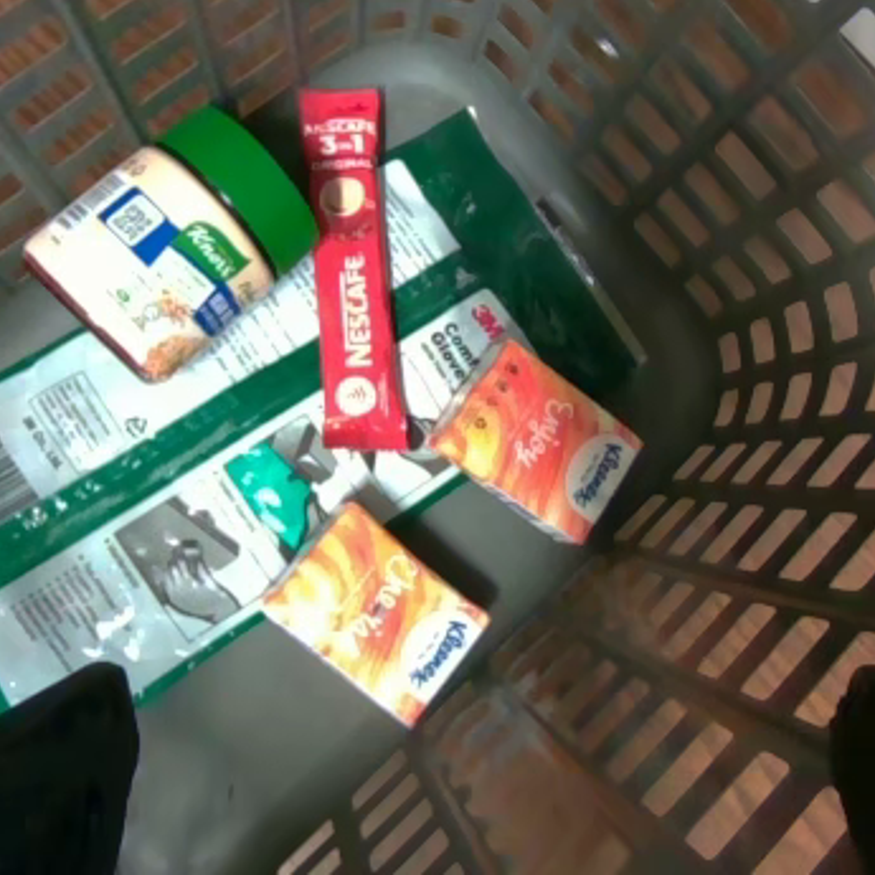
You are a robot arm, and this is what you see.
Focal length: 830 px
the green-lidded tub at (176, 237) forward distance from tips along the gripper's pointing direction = 202 millimeters
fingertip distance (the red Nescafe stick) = 266 millimeters
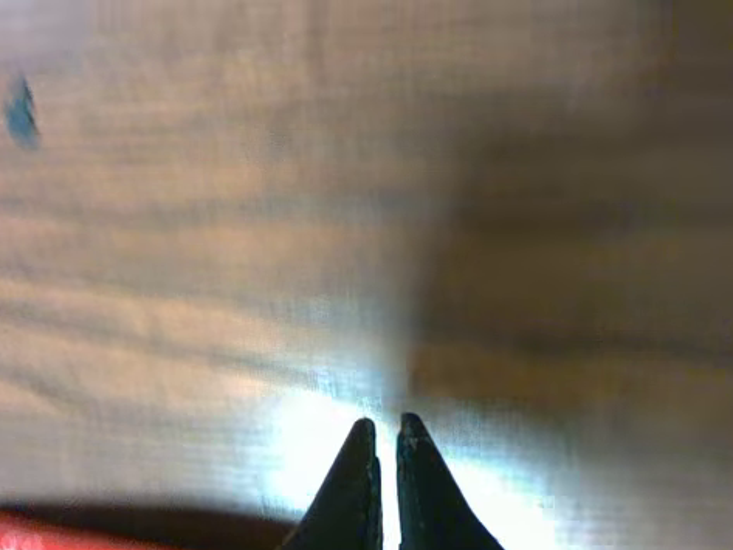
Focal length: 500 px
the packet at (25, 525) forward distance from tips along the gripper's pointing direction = 29 millimeters
